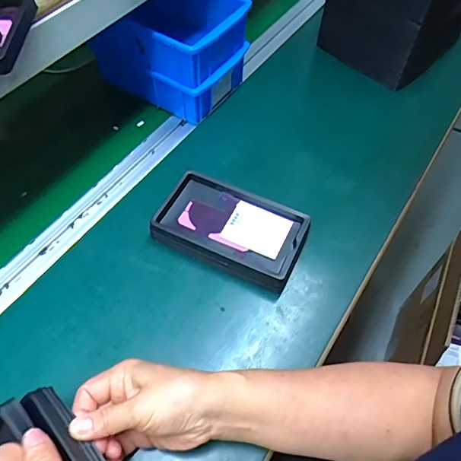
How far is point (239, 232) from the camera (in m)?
0.477
